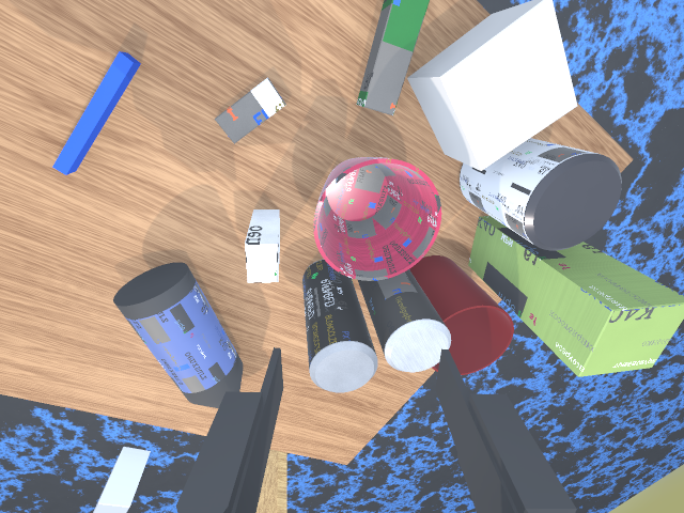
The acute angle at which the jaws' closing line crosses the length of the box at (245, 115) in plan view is 33 degrees.
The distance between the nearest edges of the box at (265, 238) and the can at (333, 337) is 1.6in.
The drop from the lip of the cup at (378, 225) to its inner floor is 3.3in.
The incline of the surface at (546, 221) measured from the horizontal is 0 degrees.
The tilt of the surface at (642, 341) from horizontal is 0 degrees.
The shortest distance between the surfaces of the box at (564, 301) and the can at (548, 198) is 0.5in.
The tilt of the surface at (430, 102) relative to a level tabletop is 90 degrees.
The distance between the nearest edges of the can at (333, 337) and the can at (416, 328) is 0.2in.
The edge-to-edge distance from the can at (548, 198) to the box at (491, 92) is 0.3in.
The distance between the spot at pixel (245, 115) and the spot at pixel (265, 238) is 4.1in.
